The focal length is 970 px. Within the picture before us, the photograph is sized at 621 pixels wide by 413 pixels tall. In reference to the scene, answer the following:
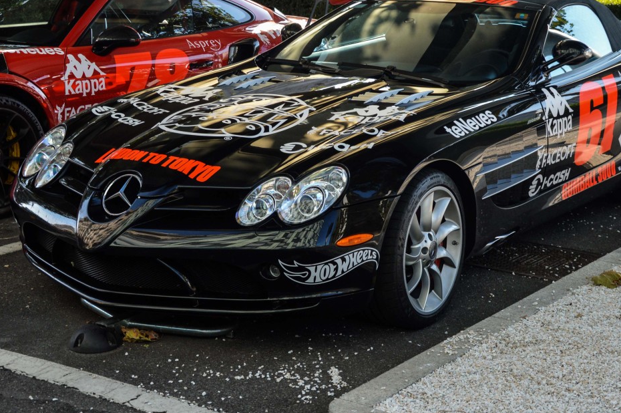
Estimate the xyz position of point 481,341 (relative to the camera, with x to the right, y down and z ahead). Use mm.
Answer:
(684, 540, 3869)

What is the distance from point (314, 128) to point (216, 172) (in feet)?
1.80

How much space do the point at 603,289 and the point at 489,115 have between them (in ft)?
3.24

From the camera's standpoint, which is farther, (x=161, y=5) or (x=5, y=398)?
(x=161, y=5)

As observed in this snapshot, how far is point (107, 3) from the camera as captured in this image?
22.1ft

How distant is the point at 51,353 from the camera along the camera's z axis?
4126 mm

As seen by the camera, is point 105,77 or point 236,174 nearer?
point 236,174

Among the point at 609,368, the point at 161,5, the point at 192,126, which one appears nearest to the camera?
the point at 609,368

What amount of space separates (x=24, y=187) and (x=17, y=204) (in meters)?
0.09

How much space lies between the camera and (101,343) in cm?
418

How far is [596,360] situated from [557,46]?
85.3 inches

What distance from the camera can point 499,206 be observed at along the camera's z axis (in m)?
4.74

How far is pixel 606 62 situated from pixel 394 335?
8.02ft

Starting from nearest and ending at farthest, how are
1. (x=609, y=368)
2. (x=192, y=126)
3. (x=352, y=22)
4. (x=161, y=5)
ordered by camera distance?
(x=609, y=368)
(x=192, y=126)
(x=352, y=22)
(x=161, y=5)

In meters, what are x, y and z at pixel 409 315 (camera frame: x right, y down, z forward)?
(0.44, 0.48, 4.26)

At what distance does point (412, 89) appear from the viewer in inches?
191

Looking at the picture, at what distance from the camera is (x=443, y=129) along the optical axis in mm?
4395

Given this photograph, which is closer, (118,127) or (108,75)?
(118,127)

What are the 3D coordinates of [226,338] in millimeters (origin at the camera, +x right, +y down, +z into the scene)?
(-365, 576, 4257)

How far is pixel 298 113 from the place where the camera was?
456 cm

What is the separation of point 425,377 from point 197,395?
2.88 feet

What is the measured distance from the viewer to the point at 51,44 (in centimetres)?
644

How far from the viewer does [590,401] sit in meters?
3.34
